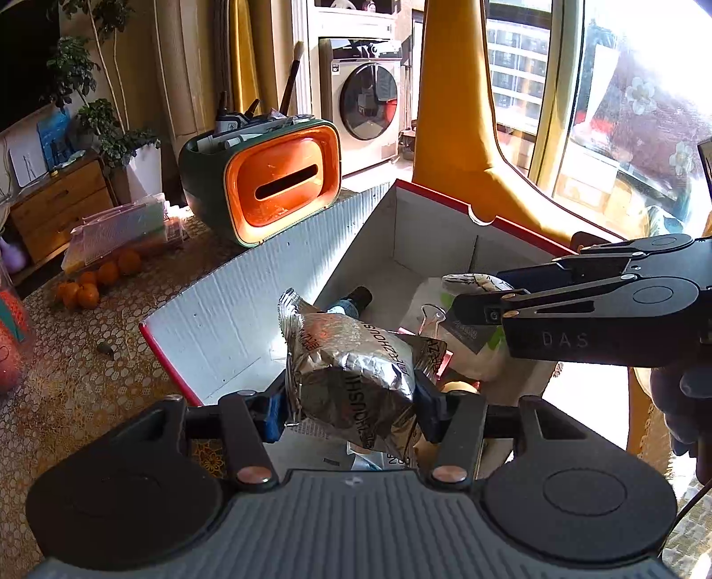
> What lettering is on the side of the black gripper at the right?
DAS
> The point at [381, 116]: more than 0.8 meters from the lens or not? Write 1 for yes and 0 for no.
1
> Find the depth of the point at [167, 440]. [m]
0.067
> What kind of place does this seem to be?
It looks like a sunlit room in a home, with a washing machine in the background.
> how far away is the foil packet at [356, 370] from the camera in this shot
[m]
0.117
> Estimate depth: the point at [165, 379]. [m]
0.282
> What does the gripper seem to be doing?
moving an item into or out of a box
